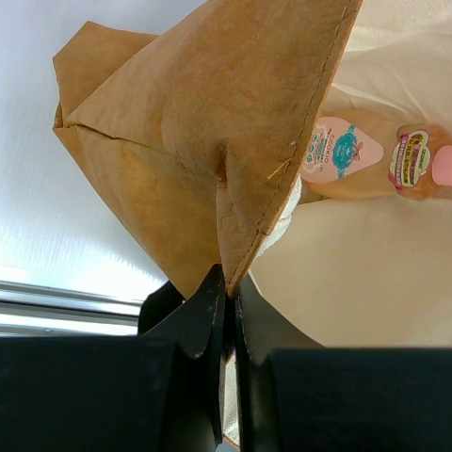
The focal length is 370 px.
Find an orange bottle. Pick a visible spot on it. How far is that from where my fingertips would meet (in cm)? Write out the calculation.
Where the fingertips would meet: at (228, 274), depth ≈ 14.9 cm
Orange bottle: at (372, 160), depth ≈ 32.3 cm
Forward = object depth - fingertip depth = 32.3 - 14.9 = 17.4 cm
Right of the fingertips ≈ 12.8 cm
Down from the fingertips ≈ -7.7 cm
Distance = √(forward² + right² + down²) = √(17.4² + 12.8² + (-7.7)²) = 22.9 cm
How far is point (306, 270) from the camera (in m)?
0.331
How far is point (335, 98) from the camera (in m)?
0.374
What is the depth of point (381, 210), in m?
0.342
